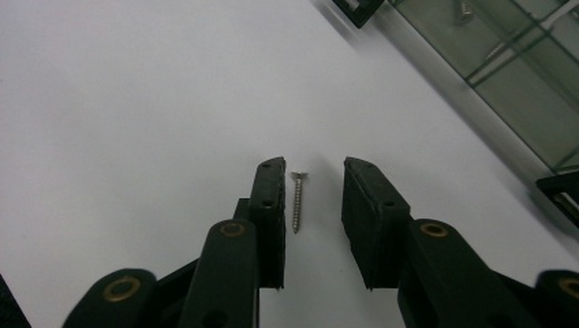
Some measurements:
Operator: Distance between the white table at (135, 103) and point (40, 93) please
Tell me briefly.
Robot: 4.6 cm or so.
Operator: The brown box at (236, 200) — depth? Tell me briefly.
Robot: There isn't a brown box in this view.
